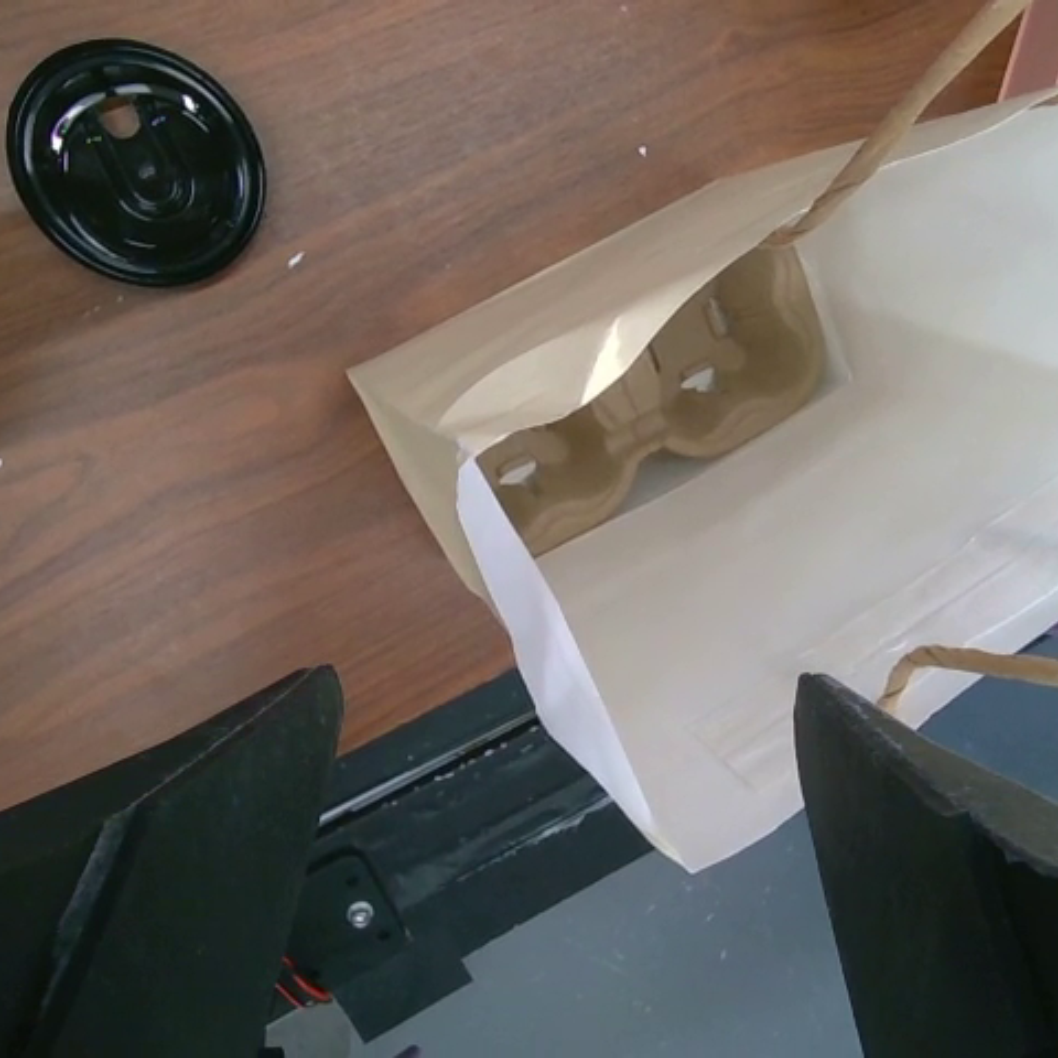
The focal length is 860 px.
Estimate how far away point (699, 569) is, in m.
0.329
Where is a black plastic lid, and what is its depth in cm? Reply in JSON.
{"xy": [135, 155], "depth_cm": 34.2}
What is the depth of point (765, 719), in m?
0.232
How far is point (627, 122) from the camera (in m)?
0.415
